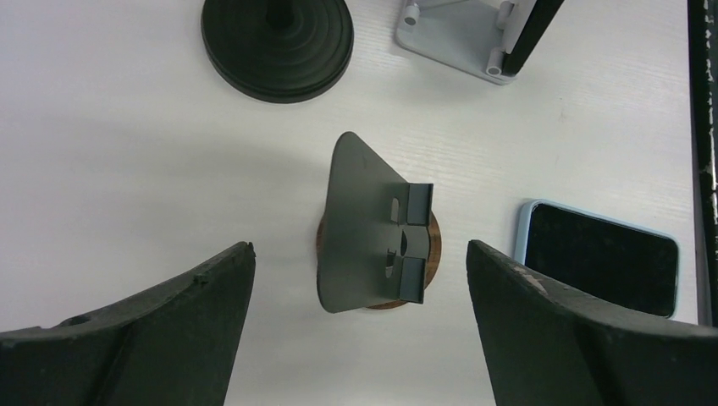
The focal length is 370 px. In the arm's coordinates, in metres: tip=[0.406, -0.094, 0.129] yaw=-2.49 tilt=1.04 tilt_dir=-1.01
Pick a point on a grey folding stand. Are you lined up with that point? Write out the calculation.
Grey folding stand: pixel (372, 253)
Going straight down, the gripper lands at: (360, 249)
Error right in the picture ~ 0.008 m
Error up in the picture ~ -0.001 m
Picture right, in the arm's axes = (cos(yaw), sin(yaw)) = (cos(-2.49), sin(-2.49)) = (-0.795, -0.606)
Picture up, in the arm's axes = (-sin(yaw), cos(yaw)) = (0.606, -0.795)
Move = error right * picture right + error up * picture up = 0.008 * (-0.795, -0.606) + (-0.001) * (0.606, -0.795) = (-0.007, -0.004) m
New position = tip + move = (0.406, -0.094) + (-0.007, -0.004) = (0.399, -0.098) m
Distance to move = sqrt((-0.007)**2 + (-0.004)**2) = 0.008 m
Lined up (within 0.02 m)? 0.008 < 0.02, so yes
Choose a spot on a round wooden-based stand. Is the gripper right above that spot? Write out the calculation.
Round wooden-based stand: pixel (434, 234)
Going straight down, the gripper lands at: (360, 249)
Error right in the picture ~ 0.073 m
Error up in the picture ~ 0.015 m
Picture right, in the arm's axes = (cos(yaw), sin(yaw)) = (cos(-2.49), sin(-2.49)) = (-0.795, -0.606)
Picture up, in the arm's axes = (-sin(yaw), cos(yaw)) = (0.606, -0.795)
Move = error right * picture right + error up * picture up = 0.073 * (-0.795, -0.606) + 0.015 * (0.606, -0.795) = (-0.049, -0.056) m
New position = tip + move = (0.406, -0.094) + (-0.049, -0.056) = (0.357, -0.150) m
Distance to move = sqrt((-0.049)**2 + (-0.056)**2) = 0.074 m
Lined up (within 0.02 m)? 0.074 >= 0.02, so no
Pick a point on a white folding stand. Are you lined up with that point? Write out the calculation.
White folding stand: pixel (460, 31)
Going straight down, the gripper lands at: (360, 249)
Error right in the picture ~ 0.105 m
Error up in the picture ~ 0.188 m
Picture right, in the arm's axes = (cos(yaw), sin(yaw)) = (cos(-2.49), sin(-2.49)) = (-0.795, -0.606)
Picture up, in the arm's axes = (-sin(yaw), cos(yaw)) = (0.606, -0.795)
Move = error right * picture right + error up * picture up = 0.105 * (-0.795, -0.606) + 0.188 * (0.606, -0.795) = (0.030, -0.213) m
New position = tip + move = (0.406, -0.094) + (0.030, -0.213) = (0.436, -0.307) m
Distance to move = sqrt(0.030**2 + (-0.213)**2) = 0.215 m
Lined up (within 0.02 m)? 0.215 >= 0.02, so no
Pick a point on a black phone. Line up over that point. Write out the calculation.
Black phone: pixel (609, 257)
Going straight down, the gripper lands at: (360, 249)
Error right in the picture ~ 0.224 m
Error up in the picture ~ -0.003 m
Picture right, in the arm's axes = (cos(yaw), sin(yaw)) = (cos(-2.49), sin(-2.49)) = (-0.795, -0.606)
Picture up, in the arm's axes = (-sin(yaw), cos(yaw)) = (0.606, -0.795)
Move = error right * picture right + error up * picture up = 0.224 * (-0.795, -0.606) + (-0.003) * (0.606, -0.795) = (-0.180, -0.133) m
New position = tip + move = (0.406, -0.094) + (-0.180, -0.133) = (0.226, -0.227) m
Distance to move = sqrt((-0.180)**2 + (-0.133)**2) = 0.224 m
Lined up before the move (within 0.02 m)? 0.224 >= 0.02, so no
